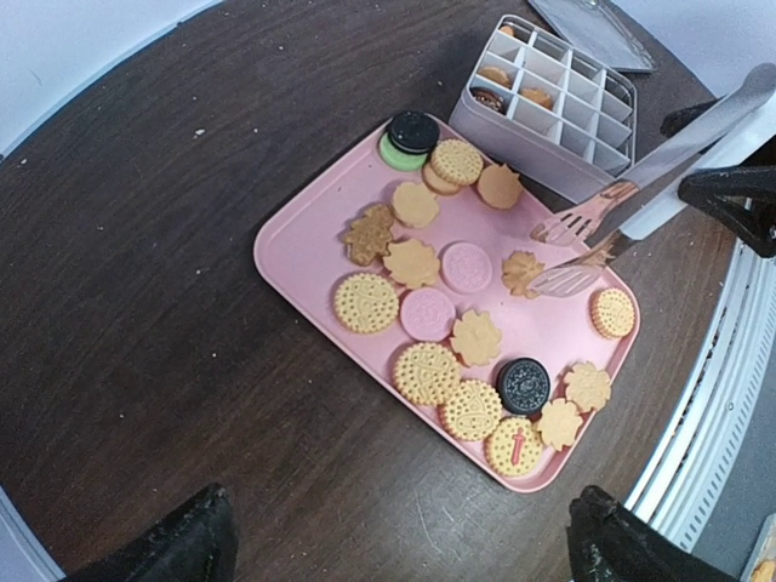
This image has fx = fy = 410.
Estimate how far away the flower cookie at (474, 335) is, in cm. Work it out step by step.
Physical span ≈ 3.9 cm
Edge pixels: (460, 317), (491, 358)
Span in pixels = √((491 - 460)² + (358 - 317)²) = 51 px
Distance = focal length · physical span / span in pixels = 410 · 3.9 / 51 = 31.4 cm
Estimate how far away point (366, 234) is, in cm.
31.7
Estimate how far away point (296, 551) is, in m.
0.257
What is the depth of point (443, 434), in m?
0.285
